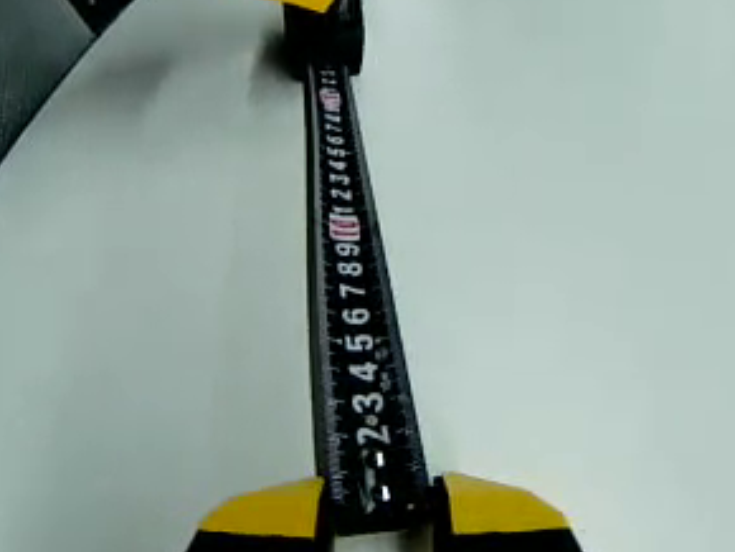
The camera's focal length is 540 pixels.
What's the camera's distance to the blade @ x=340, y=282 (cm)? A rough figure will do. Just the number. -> 17
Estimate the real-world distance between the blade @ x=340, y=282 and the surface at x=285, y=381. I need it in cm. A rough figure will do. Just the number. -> 4
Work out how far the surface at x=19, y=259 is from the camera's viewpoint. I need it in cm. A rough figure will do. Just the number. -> 20
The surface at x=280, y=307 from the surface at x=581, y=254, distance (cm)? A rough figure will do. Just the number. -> 11
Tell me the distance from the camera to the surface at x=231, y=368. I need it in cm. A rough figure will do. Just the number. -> 16
